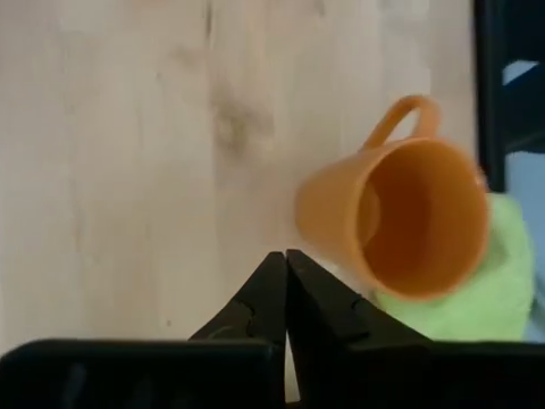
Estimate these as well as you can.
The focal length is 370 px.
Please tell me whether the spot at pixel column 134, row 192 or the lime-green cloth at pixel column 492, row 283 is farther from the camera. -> The lime-green cloth at pixel column 492, row 283
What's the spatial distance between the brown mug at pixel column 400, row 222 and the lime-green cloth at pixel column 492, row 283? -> 83 mm
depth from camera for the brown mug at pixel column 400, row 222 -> 265 mm
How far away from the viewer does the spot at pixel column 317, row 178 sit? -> 256 mm
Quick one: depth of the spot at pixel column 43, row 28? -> 220 mm
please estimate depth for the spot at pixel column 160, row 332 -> 242 mm
